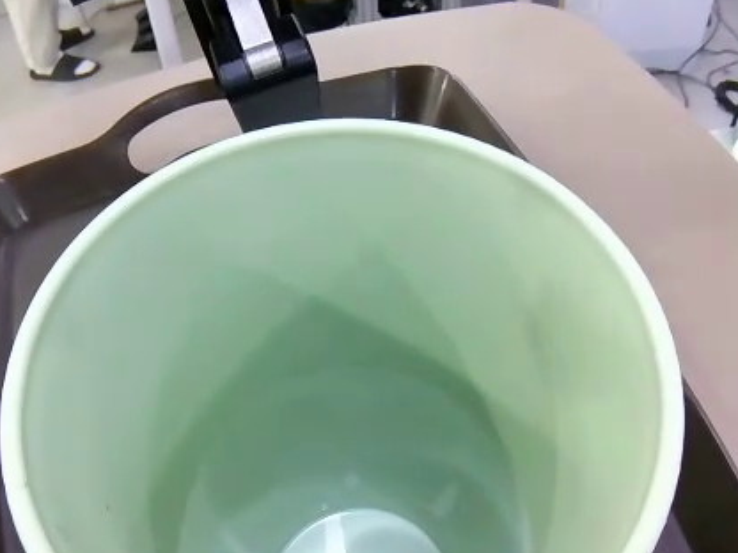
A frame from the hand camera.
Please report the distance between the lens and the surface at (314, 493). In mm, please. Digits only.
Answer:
168
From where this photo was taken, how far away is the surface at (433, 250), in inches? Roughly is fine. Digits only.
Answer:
5
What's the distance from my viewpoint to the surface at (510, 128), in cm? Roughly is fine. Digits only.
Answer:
37
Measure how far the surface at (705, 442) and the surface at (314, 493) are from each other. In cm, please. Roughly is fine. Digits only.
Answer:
15
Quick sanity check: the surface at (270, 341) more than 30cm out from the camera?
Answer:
No.
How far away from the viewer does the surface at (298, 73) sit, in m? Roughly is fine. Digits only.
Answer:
0.18
